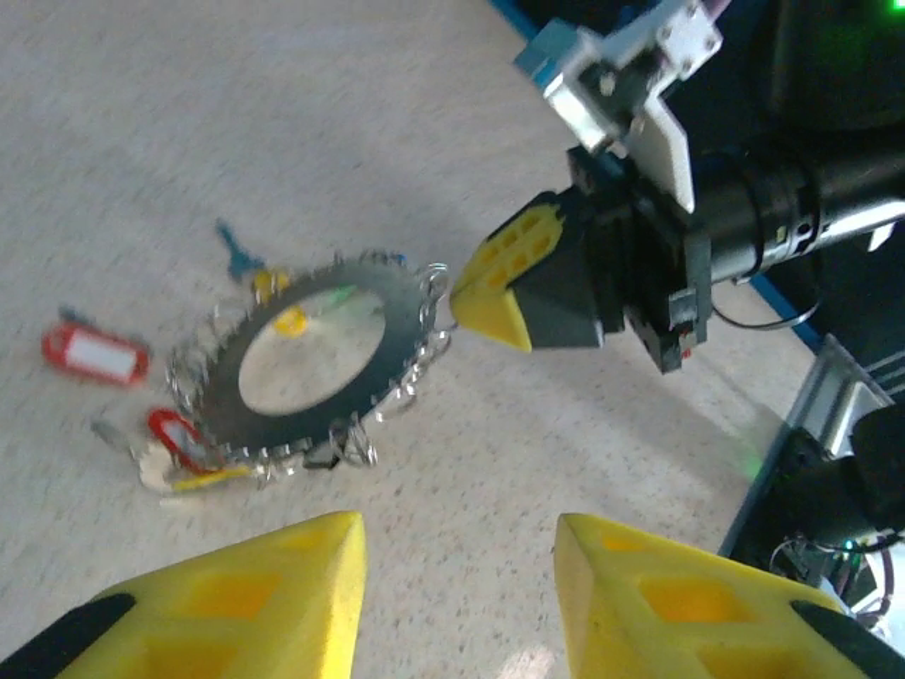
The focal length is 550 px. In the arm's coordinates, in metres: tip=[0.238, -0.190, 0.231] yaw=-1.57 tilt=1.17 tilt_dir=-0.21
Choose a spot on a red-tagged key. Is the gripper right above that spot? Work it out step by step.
Red-tagged key: at (79, 350)
Going straight down, the gripper lands at: (246, 667)
Offset right in the image ≈ -0.119 m
Offset up in the image ≈ 0.135 m
Image right, in the arm's axes = (cos(yaw), sin(yaw)) = (cos(-1.57), sin(-1.57)) = (0.001, -1.000)
Image up, in the arm's axes = (-sin(yaw), cos(yaw)) = (1.000, 0.001)
Move = offset right × image right + offset up × image up = -0.119 × (0.001, -1.000) + 0.135 × (1.000, 0.001) = (0.135, 0.119) m
Goal = tip + move = (0.238, -0.190) + (0.135, 0.119) = (0.373, -0.071) m
Distance to move = √(0.135² + 0.119²) = 0.180 m
Lined up (within 0.02 m)? 0.180 ≥ 0.02, so no
